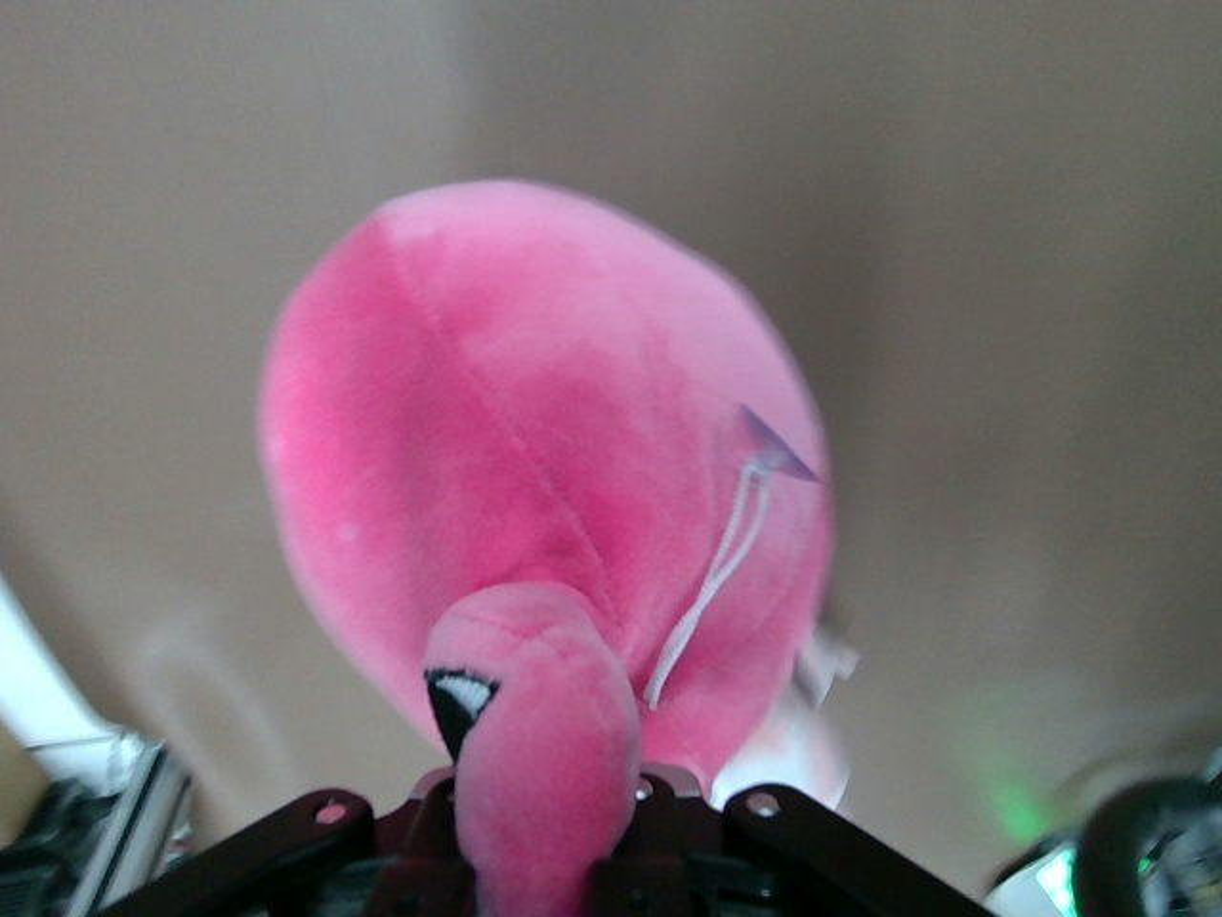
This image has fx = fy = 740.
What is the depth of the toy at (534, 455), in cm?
15.4
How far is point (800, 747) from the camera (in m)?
0.548
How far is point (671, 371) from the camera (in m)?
0.155
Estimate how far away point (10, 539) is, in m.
0.517
